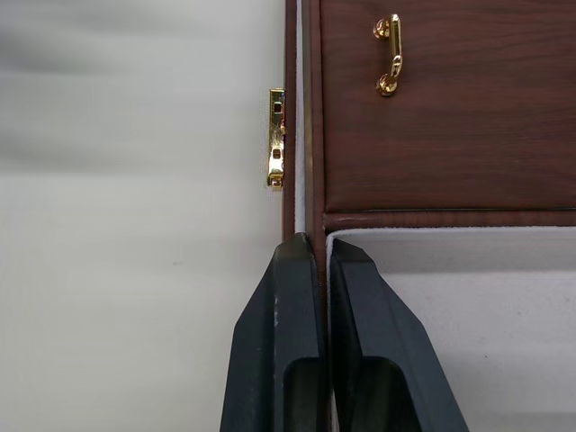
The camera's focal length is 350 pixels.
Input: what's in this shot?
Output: A dark two-finger gripper at the edge of a brown wood-grain box with a pale lining, a gold handle and a gold latch, on a white surface.
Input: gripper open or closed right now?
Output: Mostly closed, fingers nearly together
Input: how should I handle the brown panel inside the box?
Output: Lift gently by its gold handle
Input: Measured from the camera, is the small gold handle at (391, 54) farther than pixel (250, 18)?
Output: no
